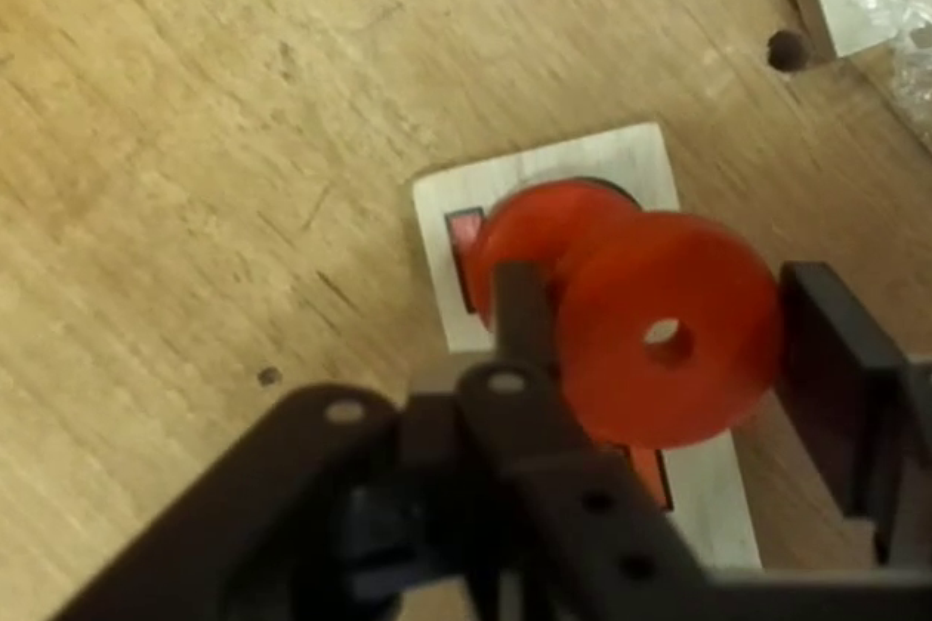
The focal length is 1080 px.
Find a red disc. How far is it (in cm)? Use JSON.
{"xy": [672, 293], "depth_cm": 16.4}
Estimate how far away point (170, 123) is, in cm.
23.5
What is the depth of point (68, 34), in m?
0.234
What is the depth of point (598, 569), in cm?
8.8
